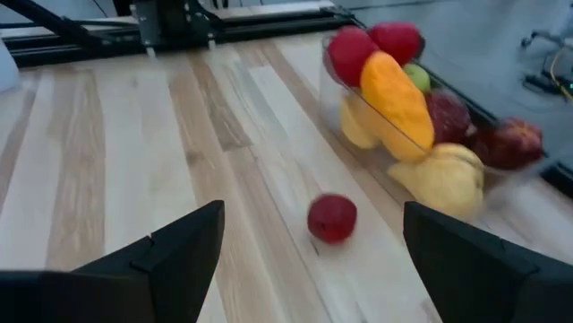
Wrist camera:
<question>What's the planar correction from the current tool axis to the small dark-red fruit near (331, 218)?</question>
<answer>2.9 centimetres right, then 7.9 centimetres down</answer>
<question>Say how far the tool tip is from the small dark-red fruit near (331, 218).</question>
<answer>15.2 centimetres</answer>
